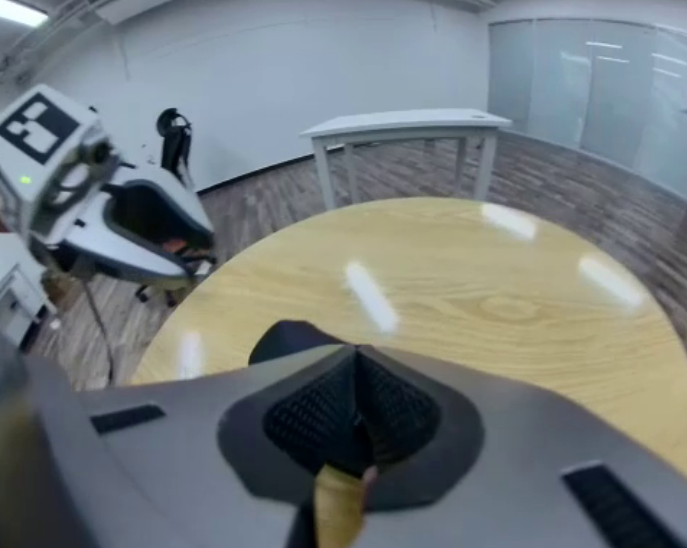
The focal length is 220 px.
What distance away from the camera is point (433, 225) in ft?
0.943

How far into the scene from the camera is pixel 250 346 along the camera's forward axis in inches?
8.07

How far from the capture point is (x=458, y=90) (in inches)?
122.17

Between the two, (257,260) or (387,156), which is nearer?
(257,260)

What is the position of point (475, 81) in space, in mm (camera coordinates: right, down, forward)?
(2815, -4002, 3046)

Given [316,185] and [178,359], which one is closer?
[178,359]

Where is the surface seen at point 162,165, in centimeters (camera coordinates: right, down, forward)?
(-106.9, -58.6, 96.6)

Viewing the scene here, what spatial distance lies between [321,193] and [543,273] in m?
2.230

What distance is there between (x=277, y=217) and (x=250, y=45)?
262.3cm

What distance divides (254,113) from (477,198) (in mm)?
3205

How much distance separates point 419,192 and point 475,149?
180.1 centimetres

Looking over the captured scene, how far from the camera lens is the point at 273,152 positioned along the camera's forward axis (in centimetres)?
296.6

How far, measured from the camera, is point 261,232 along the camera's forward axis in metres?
1.830

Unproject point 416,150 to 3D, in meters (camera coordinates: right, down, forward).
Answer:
(1.088, -1.819, 2.804)

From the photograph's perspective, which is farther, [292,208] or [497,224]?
[292,208]

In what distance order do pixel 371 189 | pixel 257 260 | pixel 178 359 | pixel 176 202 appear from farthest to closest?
pixel 371 189
pixel 257 260
pixel 178 359
pixel 176 202

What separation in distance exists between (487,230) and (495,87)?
5510 mm

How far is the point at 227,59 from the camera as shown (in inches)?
75.48

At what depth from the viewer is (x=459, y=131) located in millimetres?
686

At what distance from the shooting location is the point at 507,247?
23.0cm

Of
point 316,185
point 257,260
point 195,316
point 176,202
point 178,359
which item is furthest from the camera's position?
point 316,185

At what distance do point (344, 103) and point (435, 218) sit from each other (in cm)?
361.6

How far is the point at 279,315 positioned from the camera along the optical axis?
0.229m
